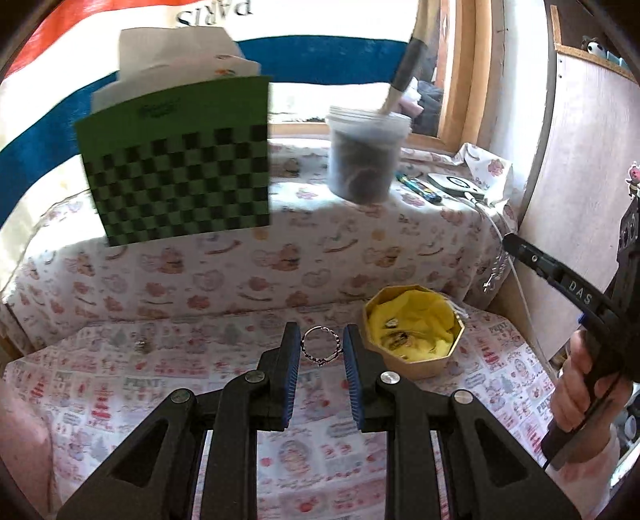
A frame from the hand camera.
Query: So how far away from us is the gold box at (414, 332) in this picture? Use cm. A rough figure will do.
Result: The camera's distance to the gold box at (414, 332) comes out to 28 cm.
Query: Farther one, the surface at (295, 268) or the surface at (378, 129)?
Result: Between the surface at (295, 268) and the surface at (378, 129), the more distant from the lens is the surface at (295, 268).
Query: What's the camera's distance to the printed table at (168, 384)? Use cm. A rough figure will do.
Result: Along the camera's viewing axis, the printed table at (168, 384) is 21 cm out.
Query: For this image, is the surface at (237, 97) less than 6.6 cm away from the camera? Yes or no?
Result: no
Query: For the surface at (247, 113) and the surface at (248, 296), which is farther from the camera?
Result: Of the surface at (247, 113) and the surface at (248, 296), the one with the larger depth is the surface at (248, 296).
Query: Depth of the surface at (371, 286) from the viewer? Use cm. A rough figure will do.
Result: The distance between the lens and the surface at (371, 286) is 34 cm.
